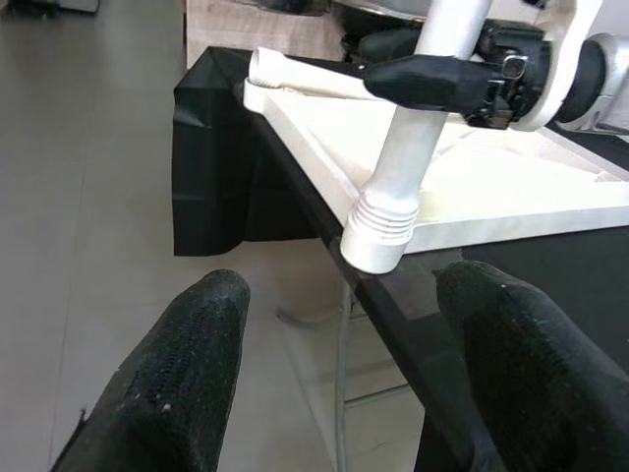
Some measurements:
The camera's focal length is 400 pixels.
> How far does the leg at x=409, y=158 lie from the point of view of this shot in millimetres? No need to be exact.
282 mm
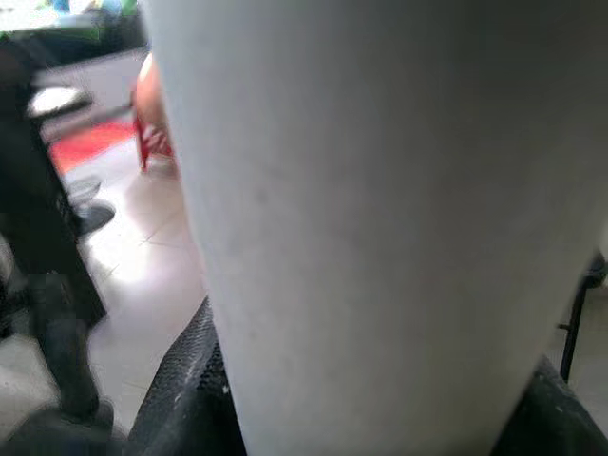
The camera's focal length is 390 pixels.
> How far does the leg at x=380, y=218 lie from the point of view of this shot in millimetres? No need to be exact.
47 mm
